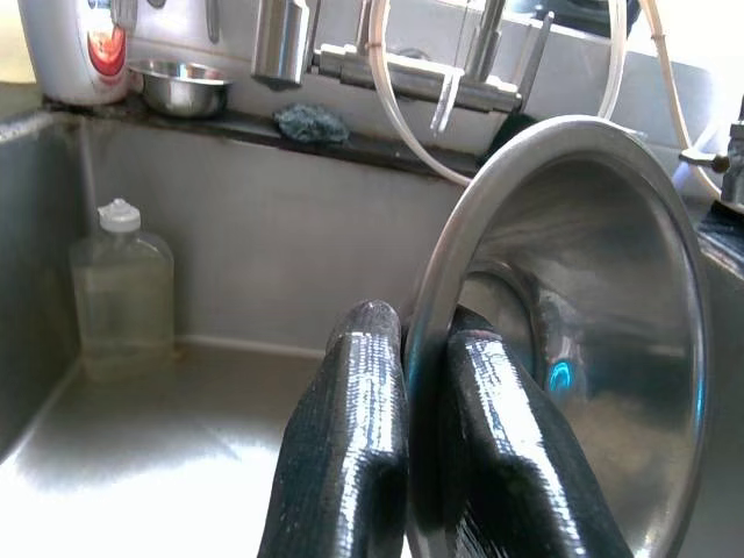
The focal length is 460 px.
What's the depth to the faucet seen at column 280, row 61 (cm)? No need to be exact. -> ~21 centimetres
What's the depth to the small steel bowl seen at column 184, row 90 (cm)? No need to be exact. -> ~38 centimetres
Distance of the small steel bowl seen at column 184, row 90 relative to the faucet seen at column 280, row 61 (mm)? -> ~219 millimetres
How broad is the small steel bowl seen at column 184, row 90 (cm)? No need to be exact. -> ~7 centimetres
